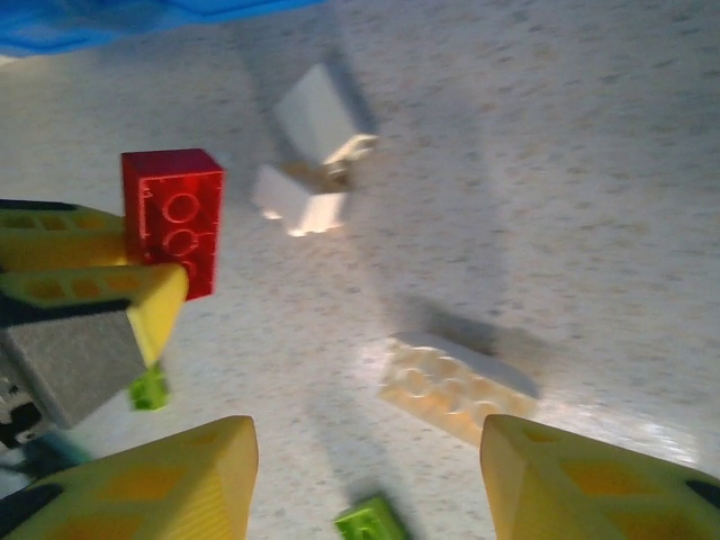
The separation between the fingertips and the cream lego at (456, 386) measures 9.4 cm.
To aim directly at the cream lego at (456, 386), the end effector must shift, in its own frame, down.
